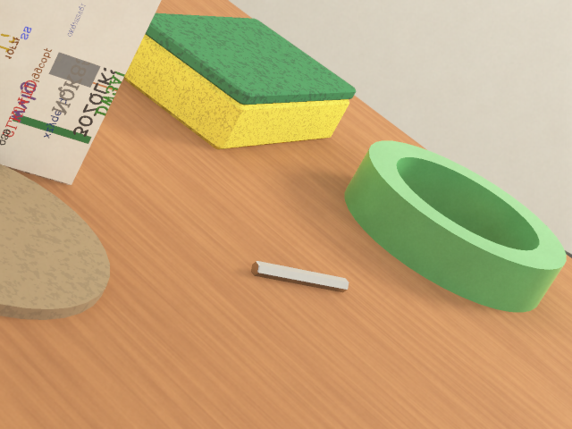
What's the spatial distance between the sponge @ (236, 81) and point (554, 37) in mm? 3001mm
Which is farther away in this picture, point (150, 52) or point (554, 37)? point (554, 37)
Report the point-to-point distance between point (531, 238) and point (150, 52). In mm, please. 199mm
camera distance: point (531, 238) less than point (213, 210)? no
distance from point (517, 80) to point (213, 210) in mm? 3080mm
